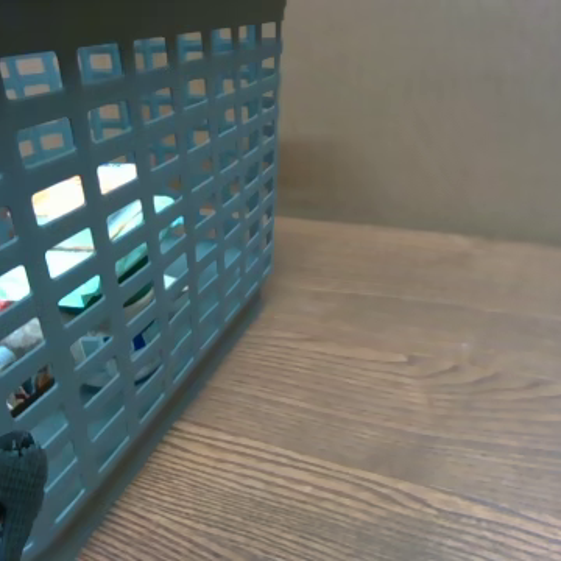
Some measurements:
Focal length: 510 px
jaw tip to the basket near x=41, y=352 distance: 155 millimeters.
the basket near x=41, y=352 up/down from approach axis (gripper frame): Down 46 millimeters.
